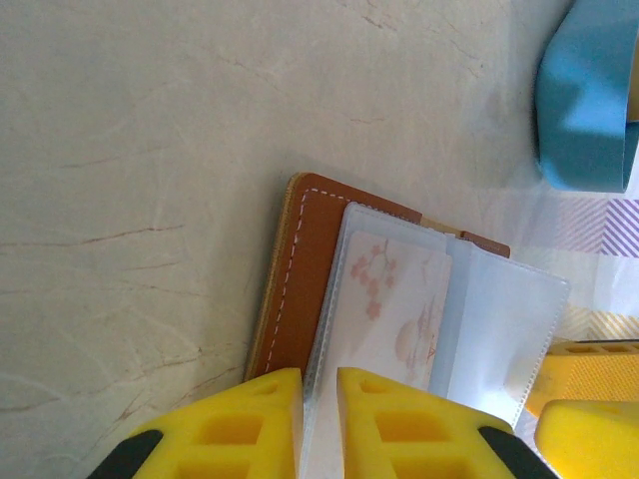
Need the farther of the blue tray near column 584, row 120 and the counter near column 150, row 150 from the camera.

Looks like the blue tray.

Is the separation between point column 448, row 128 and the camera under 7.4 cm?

no

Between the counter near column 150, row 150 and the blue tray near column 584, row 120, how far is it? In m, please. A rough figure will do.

~0.23 m

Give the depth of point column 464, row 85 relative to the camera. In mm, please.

156 mm from the camera.

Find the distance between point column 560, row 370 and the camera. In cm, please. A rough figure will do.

I'd estimate 15 cm.

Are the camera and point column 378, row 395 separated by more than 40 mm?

yes

